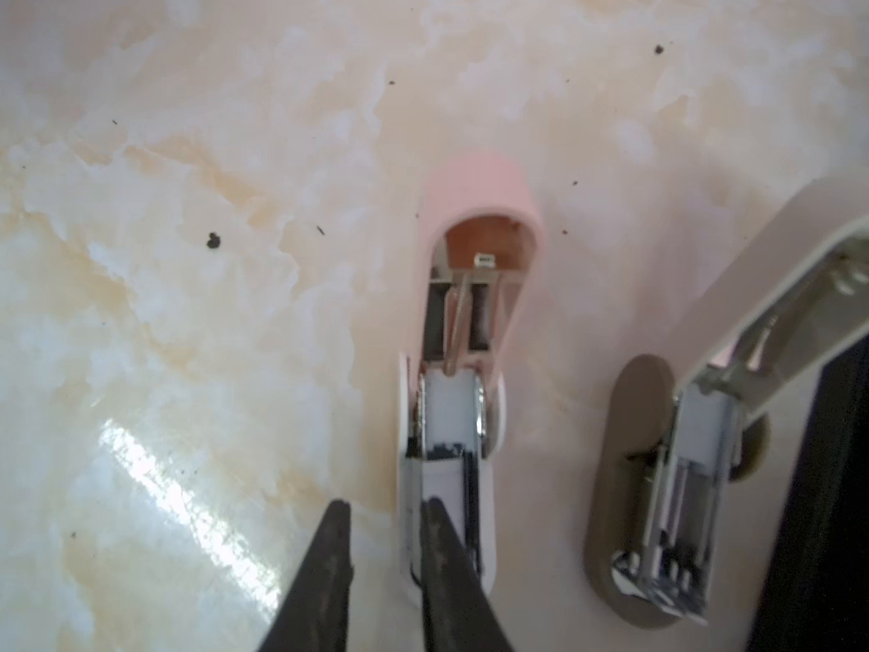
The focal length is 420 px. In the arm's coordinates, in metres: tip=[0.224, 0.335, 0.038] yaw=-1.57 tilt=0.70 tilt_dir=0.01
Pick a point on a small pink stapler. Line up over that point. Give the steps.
Small pink stapler: at (464, 364)
Where the gripper would land: (380, 490)
Gap right in the picture ≈ 0.022 m
Gap up in the picture ≈ 0.033 m
Picture right, in the arm's axes = (cos(yaw), sin(yaw)) = (cos(-1.57), sin(-1.57)) = (0.001, -1.000)
Picture up, in the arm's axes = (-sin(yaw), cos(yaw)) = (1.000, 0.001)
Move = gap right × picture right + gap up × picture up = 0.022 × (0.001, -1.000) + 0.033 × (1.000, 0.001) = (0.033, -0.022) m
New position = tip + move = (0.224, 0.335) + (0.033, -0.022) = (0.257, 0.313) m
Distance to move = √(0.033² + (-0.022)²) = 0.040 m
Lined up already (within 0.02 m)? 0.040 ≥ 0.02, so no
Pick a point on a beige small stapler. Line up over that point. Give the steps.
Beige small stapler: at (861, 243)
Where the gripper would land: (380, 490)
Gap right in the picture ≈ 0.089 m
Gap up in the picture ≈ 0.050 m
Picture right, in the arm's axes = (cos(yaw), sin(yaw)) = (cos(-1.57), sin(-1.57)) = (0.001, -1.000)
Picture up, in the arm's axes = (-sin(yaw), cos(yaw)) = (1.000, 0.001)
Move = gap right × picture right + gap up × picture up = 0.089 × (0.001, -1.000) + 0.050 × (1.000, 0.001) = (0.050, -0.089) m
New position = tip + move = (0.224, 0.335) + (0.050, -0.089) = (0.274, 0.246) m
Distance to move = √(0.050² + (-0.089)²) = 0.102 m
Lined up already (within 0.02 m)? 0.102 ≥ 0.02, so no
